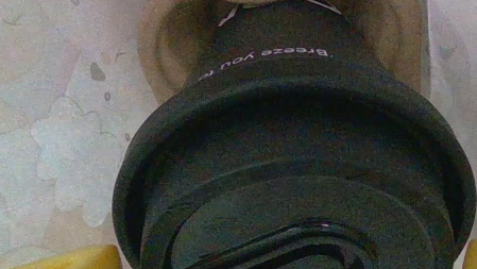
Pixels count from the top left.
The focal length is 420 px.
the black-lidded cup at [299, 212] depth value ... 7.5 cm
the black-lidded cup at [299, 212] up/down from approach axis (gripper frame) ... Up: 2.2 cm
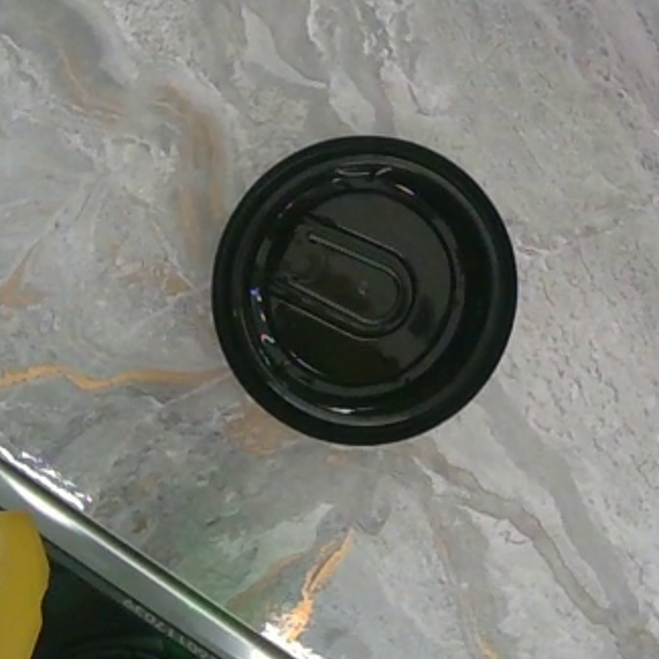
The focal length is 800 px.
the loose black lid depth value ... 24.9 cm
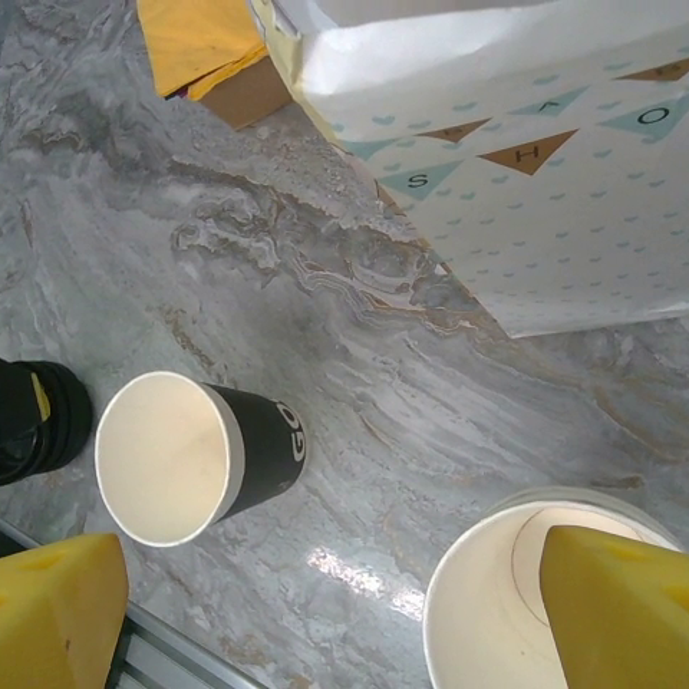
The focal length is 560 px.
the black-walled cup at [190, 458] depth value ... 35.2 cm
